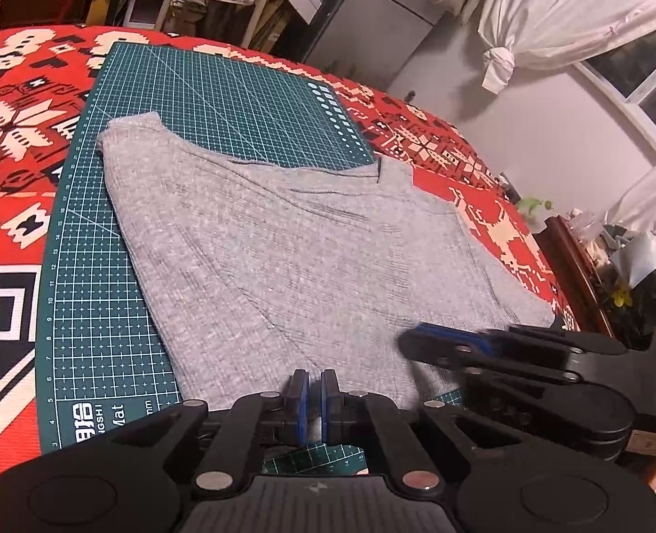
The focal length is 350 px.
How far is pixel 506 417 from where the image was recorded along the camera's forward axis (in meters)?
0.132

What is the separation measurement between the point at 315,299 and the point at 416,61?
6.073ft

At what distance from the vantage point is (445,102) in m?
1.489

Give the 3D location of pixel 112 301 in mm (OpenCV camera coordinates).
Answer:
(-106, 15, 149)

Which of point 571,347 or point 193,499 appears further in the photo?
point 571,347

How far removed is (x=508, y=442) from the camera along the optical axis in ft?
0.217

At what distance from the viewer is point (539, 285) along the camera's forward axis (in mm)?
412

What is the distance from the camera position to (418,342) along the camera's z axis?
20.4 centimetres

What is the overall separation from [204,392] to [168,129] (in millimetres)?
204

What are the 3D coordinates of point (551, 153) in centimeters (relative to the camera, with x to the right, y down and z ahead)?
(85.2, -45.0, 109.6)

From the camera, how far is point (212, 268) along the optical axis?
0.172 meters

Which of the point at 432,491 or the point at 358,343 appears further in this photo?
the point at 358,343

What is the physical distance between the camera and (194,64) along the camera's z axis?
1.044 ft

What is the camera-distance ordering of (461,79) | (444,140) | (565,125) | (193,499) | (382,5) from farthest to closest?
(461,79)
(382,5)
(565,125)
(444,140)
(193,499)

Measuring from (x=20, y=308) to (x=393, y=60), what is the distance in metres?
1.862

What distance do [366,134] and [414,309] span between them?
245 mm

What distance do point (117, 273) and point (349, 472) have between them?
161 mm

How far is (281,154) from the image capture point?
0.941ft

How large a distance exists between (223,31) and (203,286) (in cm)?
154.9

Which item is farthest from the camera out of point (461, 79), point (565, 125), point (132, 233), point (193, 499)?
point (461, 79)

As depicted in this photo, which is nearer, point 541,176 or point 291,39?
point 541,176

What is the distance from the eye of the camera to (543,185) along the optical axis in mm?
1135

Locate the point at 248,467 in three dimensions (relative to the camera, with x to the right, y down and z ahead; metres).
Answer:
(-0.016, 0.039, 0.059)
